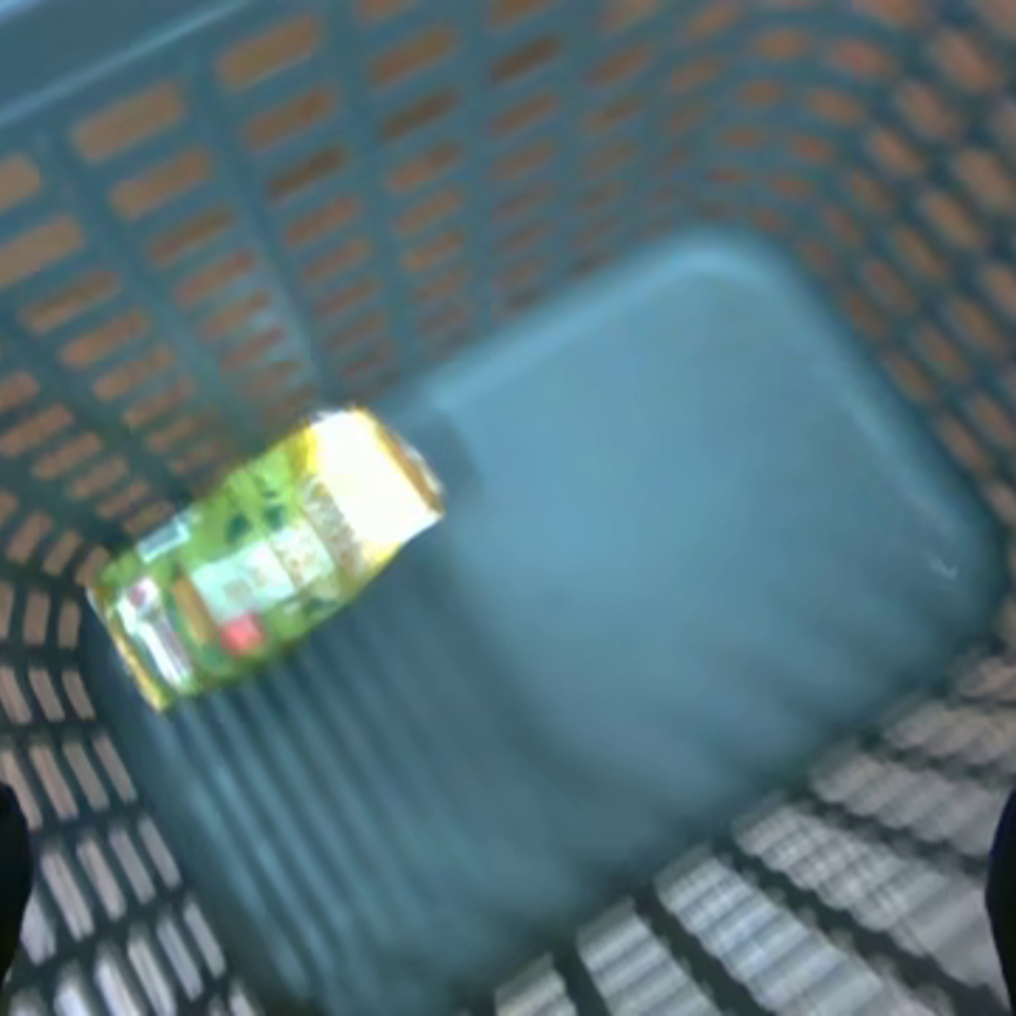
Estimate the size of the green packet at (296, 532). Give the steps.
Actual size ≈ 13.3 cm
Endpoints: (124, 659), (411, 449)
Size in pixels = √((411 − 124)² + (659 − 449)²) = 356 px
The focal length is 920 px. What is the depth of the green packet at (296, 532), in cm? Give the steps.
Depth = focal length × actual size ÷ size in pixels = 920 × 13.3 ÷ 356 = 34.4 cm
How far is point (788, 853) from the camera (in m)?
0.318
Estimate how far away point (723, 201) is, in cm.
40.3
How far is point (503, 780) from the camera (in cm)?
37.4
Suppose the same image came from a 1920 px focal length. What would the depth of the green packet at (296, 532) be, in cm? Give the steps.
Depth = focal length × actual size ÷ size in pixels = 1920 × 13.3 ÷ 356 = 71.7 cm
